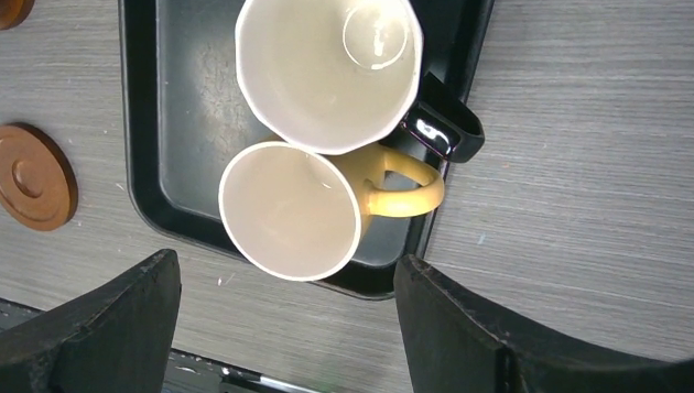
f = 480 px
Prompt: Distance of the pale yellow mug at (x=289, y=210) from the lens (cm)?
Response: The camera is 28.8 cm from the pale yellow mug at (x=289, y=210).

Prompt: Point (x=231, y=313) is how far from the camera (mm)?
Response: Estimated at 431 mm.

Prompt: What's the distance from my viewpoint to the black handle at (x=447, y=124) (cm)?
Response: It's roughly 21.4 cm from the lens.

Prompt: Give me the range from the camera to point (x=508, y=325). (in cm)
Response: It's roughly 9.1 cm from the lens.

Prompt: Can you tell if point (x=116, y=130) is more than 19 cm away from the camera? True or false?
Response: True.

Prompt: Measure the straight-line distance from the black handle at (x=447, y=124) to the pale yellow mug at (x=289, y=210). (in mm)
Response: It's about 115 mm.

